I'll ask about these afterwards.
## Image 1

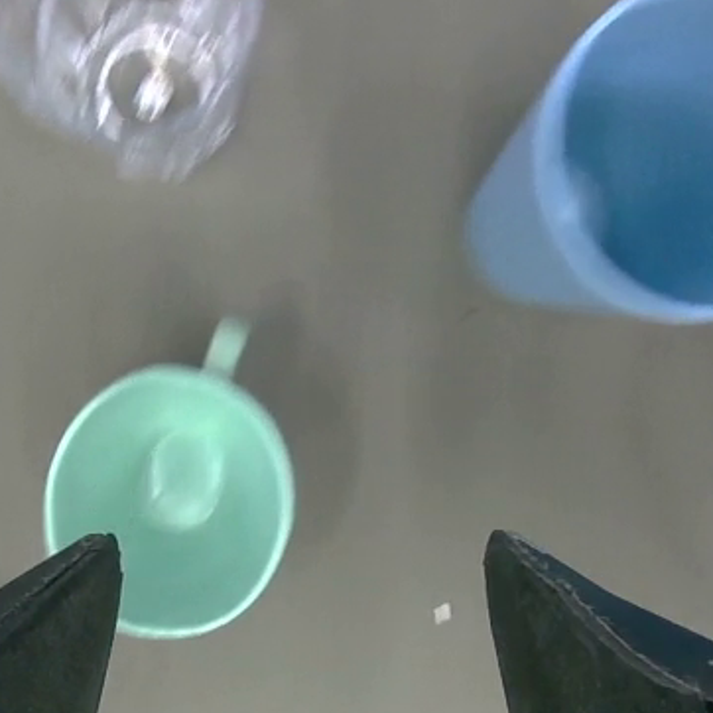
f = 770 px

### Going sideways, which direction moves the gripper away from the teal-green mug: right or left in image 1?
Right

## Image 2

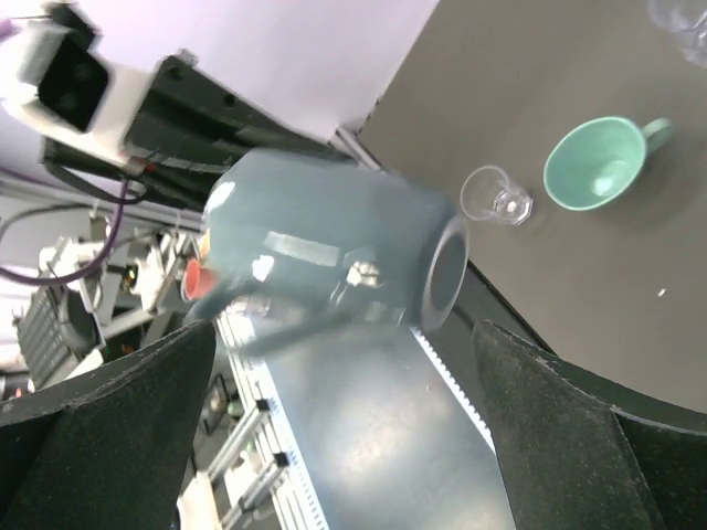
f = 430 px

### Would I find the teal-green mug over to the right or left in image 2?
Right

